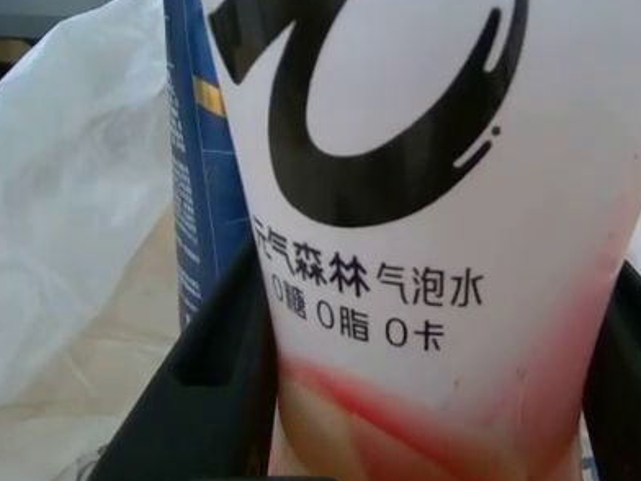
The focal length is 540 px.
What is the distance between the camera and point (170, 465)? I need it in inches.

Around 2.7in.

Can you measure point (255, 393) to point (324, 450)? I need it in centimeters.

It's about 1.6cm.

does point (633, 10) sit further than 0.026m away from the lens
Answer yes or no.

Yes.

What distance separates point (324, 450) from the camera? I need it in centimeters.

Around 8.7cm.

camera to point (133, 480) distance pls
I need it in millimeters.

It's roughly 67mm from the lens.

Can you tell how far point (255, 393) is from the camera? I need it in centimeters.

Depth: 8.2cm.

